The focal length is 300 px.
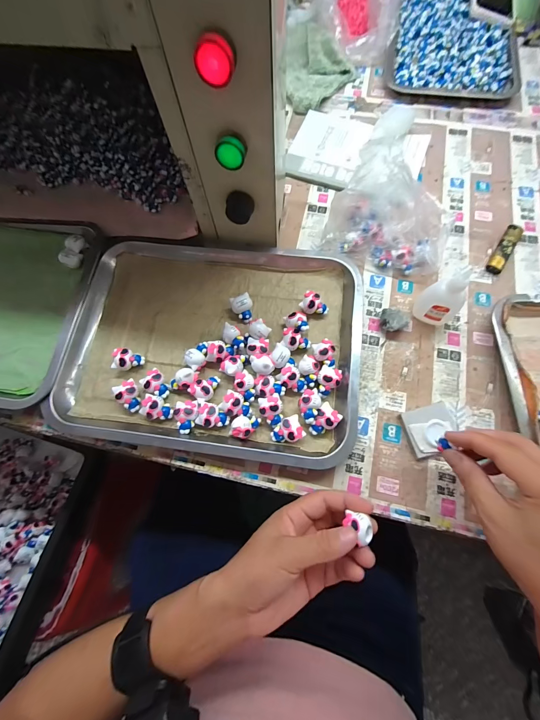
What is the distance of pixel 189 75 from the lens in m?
0.23

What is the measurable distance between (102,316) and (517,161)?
2.084 feet

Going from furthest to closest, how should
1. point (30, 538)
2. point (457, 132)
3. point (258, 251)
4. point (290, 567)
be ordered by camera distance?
point (30, 538)
point (457, 132)
point (258, 251)
point (290, 567)

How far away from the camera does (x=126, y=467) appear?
57.6 centimetres

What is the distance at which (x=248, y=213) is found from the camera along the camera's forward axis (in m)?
0.34

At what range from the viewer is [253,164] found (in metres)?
0.30

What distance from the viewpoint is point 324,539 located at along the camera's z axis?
0.776 feet

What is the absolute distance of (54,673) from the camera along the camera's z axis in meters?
0.25

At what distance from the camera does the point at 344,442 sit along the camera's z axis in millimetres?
307

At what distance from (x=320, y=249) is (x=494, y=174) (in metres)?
0.29

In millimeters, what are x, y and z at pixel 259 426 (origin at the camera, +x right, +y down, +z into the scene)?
(-12, 74, 330)

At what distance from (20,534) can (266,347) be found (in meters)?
0.56

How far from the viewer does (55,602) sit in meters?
0.50

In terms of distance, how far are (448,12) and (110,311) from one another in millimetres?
744

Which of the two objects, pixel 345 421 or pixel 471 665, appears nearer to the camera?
pixel 345 421

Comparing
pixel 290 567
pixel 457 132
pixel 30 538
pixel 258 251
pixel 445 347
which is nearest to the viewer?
pixel 290 567

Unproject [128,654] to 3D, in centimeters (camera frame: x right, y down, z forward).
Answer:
(-11.6, 24.2, 24.4)

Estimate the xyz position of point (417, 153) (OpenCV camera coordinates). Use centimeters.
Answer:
(22.1, -30.9, 44.4)

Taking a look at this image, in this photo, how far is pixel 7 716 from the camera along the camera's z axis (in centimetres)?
23.3

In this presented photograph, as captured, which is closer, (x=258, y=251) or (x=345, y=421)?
(x=345, y=421)

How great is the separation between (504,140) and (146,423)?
2.146 ft

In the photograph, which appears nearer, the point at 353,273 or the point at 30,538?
the point at 353,273

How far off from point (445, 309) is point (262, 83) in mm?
280
